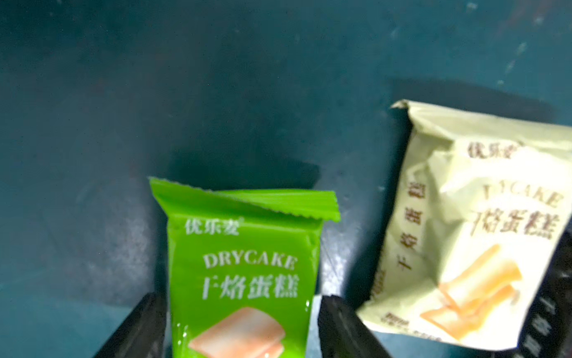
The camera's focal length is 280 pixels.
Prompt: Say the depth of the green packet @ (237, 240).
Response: 7.8 centimetres

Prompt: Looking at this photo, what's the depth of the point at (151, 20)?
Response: 6.7 centimetres

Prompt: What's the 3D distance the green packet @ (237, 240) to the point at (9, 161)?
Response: 7.1 centimetres

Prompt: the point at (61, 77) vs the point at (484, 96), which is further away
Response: the point at (484, 96)

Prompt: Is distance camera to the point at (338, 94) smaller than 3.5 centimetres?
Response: no

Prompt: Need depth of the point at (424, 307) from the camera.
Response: 9.1 centimetres

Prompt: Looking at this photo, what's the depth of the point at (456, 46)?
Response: 8.6 centimetres

